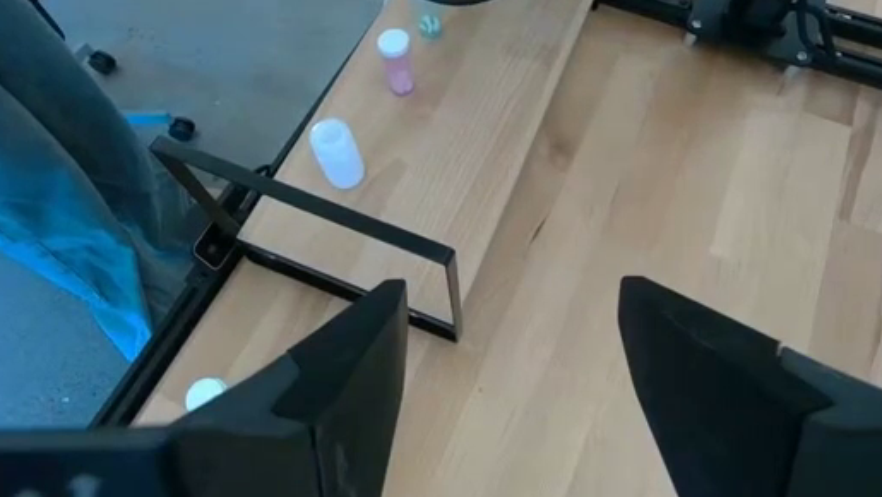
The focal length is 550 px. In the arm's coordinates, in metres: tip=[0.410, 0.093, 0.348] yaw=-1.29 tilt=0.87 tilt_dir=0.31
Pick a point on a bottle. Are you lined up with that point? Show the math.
Bottle: pixel (394, 41)
Going straight down, the gripper lands at: (498, 461)
Offset right in the image ≈ -0.081 m
Offset up in the image ≈ 0.314 m
Image right, in the arm's axes = (cos(yaw), sin(yaw)) = (cos(-1.29), sin(-1.29)) = (0.277, -0.961)
Image up, in the arm's axes = (-sin(yaw), cos(yaw)) = (0.961, 0.277)
Move = offset right * image right + offset up * image up = -0.081 * (0.277, -0.961) + 0.314 * (0.961, 0.277) = (0.279, 0.165) m
New position = tip + move = (0.410, 0.093) + (0.279, 0.165) = (0.689, 0.258) m
Length of the move = sqrt(0.279^2 + 0.165^2) = 0.324 m
Lined up (within 0.02 m)? 0.324 >= 0.02, so no
